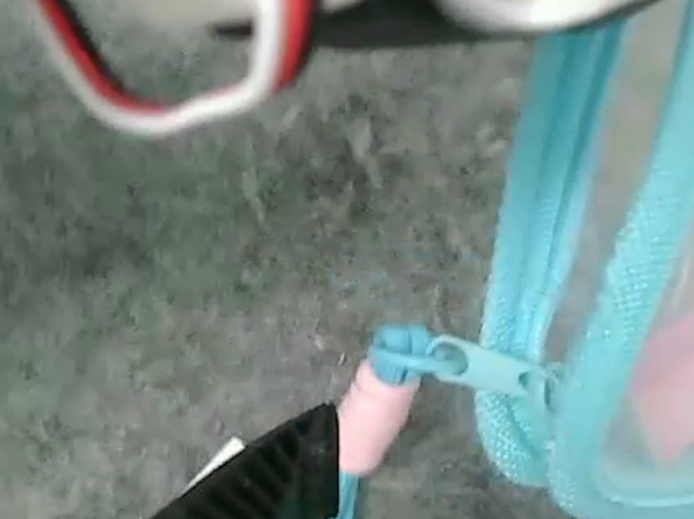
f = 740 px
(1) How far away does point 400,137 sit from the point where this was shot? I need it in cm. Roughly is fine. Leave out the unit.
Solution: 19
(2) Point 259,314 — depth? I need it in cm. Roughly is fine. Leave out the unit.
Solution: 19
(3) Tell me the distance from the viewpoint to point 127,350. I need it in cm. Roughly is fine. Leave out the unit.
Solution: 19
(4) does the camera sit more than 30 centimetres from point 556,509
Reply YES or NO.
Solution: NO.
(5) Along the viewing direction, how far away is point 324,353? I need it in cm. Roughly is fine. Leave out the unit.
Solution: 19
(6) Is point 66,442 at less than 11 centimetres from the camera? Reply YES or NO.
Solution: NO.
